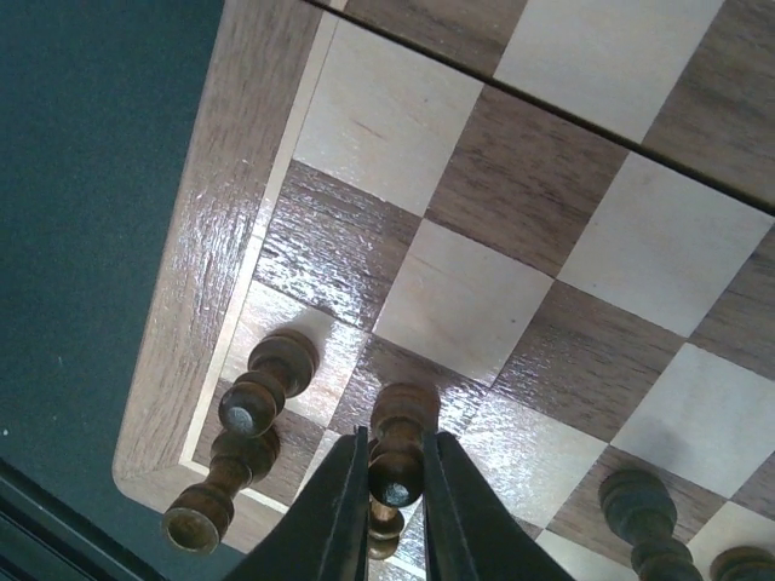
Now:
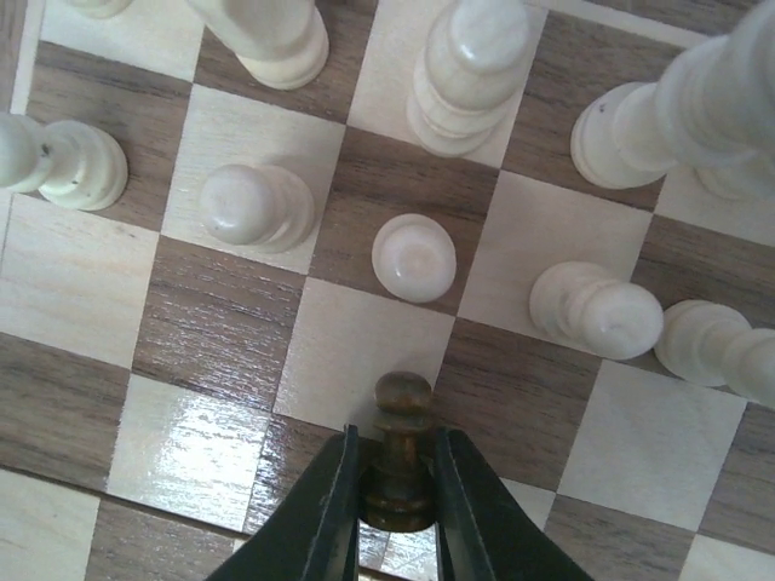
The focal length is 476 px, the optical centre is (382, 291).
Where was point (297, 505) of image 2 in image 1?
on the gripper
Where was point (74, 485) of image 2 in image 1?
[456, 65]
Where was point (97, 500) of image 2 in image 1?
[478, 86]
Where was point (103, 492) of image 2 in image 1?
[489, 76]
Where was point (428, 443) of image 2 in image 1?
on the gripper
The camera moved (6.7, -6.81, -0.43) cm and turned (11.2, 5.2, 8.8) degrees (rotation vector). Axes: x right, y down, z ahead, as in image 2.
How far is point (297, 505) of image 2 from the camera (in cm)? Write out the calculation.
Same point in image 1: it moves with the camera, so can't triangulate
Depth by eye ≈ 6.3 cm
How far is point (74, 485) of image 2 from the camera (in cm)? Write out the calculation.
Same point in image 1: (456, 65)
Lens distortion: small
Without the rotation = (456, 65) rotated by (-11.2, -5.2, -8.8) degrees = (383, 167)
Shift in y = 167 − 485 = -318 px
Pixels from centre = 167 − 291 = -124 px
Depth = (focal length × move down − pixels from centre × move ahead) ÷ shift = (476 × (-6.81) − (-124) × (-0.43)) ÷ (-318) = (-3241.56 − 53.32) ÷ (-318) = -3294.88 ÷ (-318) = 10.4 cm
